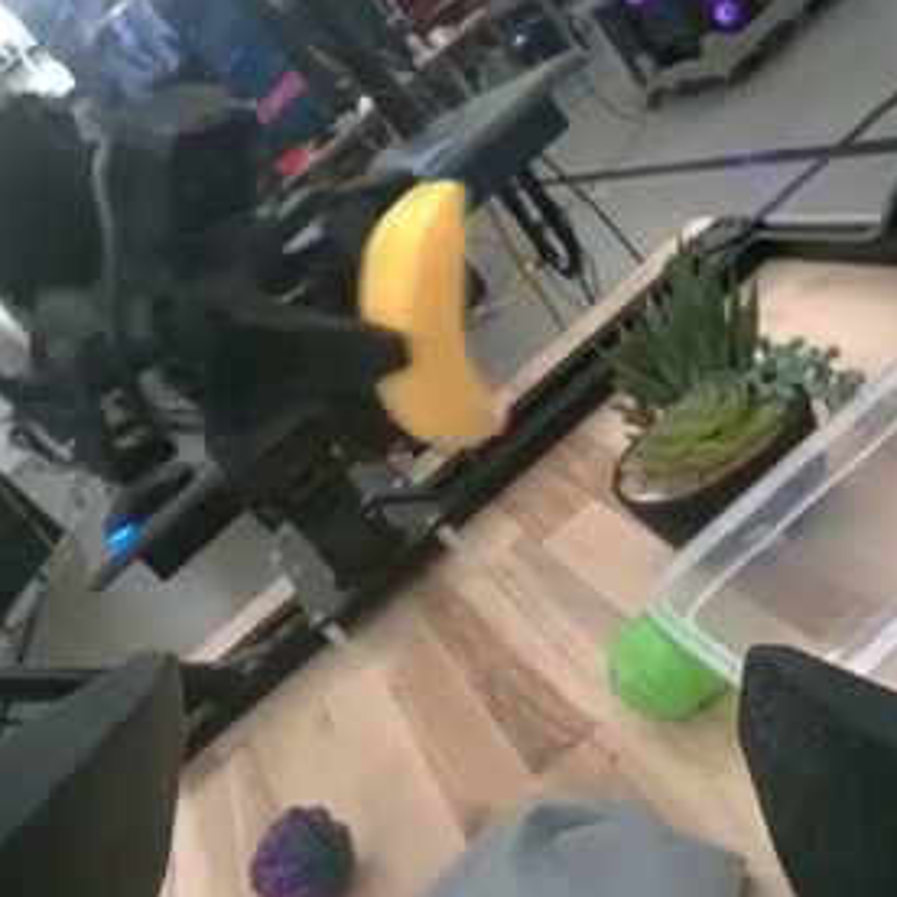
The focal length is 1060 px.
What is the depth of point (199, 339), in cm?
36.5
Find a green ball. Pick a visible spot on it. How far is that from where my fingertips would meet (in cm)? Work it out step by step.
Where the fingertips would meet: at (467, 686), depth ≈ 10.9 cm
Green ball: at (667, 684), depth ≈ 44.3 cm
Ahead = object depth - fingertip depth = 44.3 - 10.9 = 33.4 cm
Right of the fingertips ≈ 11.7 cm
Down from the fingertips ≈ 5.6 cm
Straight-line distance = √(ahead² + right² + down²) = √(33.4² + 11.7² + 5.6²) = 35.8 cm
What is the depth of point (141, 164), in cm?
38.7
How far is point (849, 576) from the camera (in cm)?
45.9
